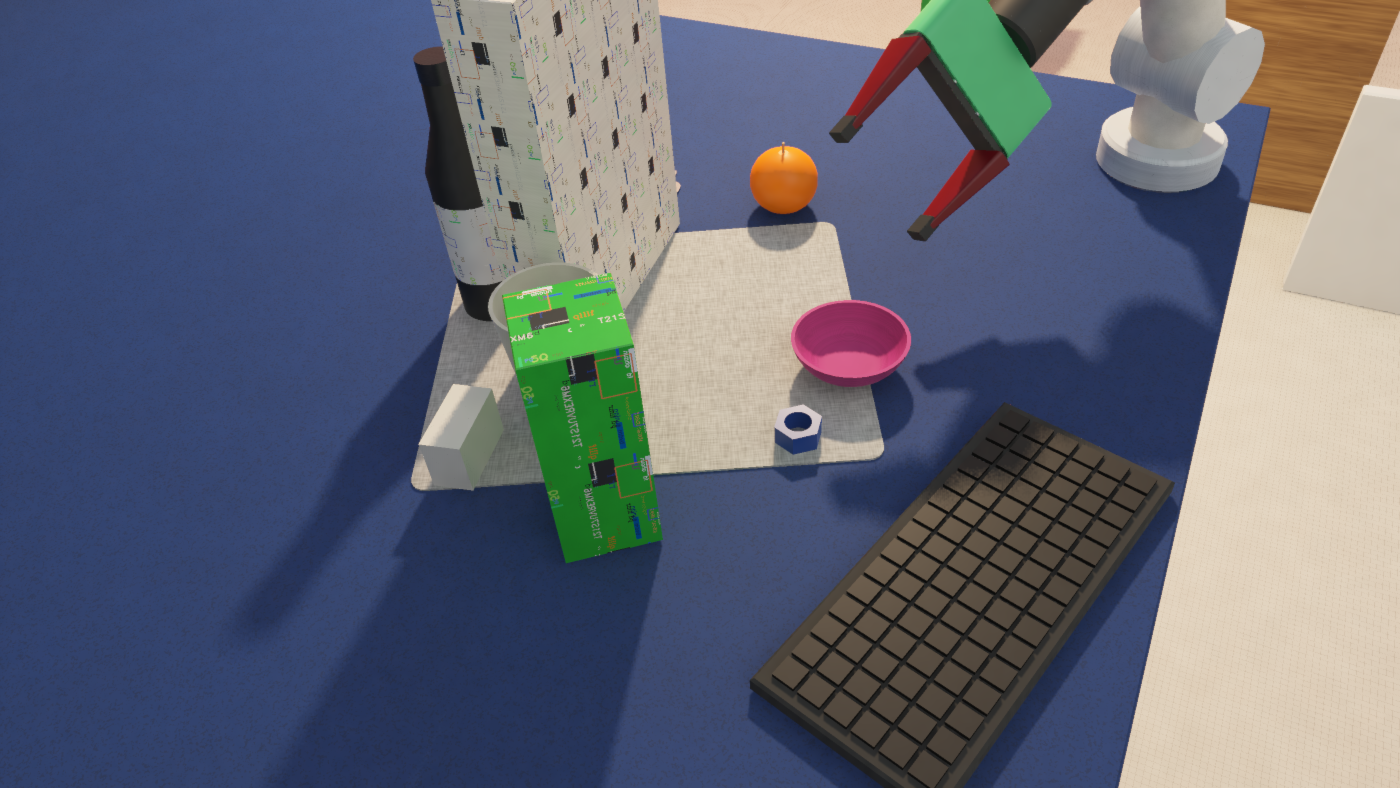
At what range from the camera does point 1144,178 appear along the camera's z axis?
957 millimetres

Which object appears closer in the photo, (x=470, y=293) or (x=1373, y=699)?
(x=470, y=293)

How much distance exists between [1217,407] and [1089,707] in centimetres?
154.4

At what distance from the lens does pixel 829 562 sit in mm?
681

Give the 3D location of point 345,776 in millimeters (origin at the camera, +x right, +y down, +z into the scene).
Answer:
(-208, 224, 594)

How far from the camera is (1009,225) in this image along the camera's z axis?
37.12 inches

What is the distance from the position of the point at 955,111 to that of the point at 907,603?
0.40 m

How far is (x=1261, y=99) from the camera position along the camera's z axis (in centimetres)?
223.6

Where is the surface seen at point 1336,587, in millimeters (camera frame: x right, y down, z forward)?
(1022, 311, 1627)

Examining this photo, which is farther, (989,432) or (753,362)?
(753,362)

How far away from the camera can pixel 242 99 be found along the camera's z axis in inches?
48.77

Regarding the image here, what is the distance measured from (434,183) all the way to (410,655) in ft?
1.20

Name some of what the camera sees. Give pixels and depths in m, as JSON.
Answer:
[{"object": "bowl", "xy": [850, 342], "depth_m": 0.831}, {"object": "nut", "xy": [798, 420], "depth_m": 0.765}]

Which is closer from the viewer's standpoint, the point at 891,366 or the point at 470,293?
the point at 891,366

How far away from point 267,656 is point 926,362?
527 mm

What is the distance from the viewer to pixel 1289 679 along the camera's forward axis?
1.52 meters

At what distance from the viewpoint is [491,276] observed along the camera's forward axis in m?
0.86

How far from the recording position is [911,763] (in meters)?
0.56
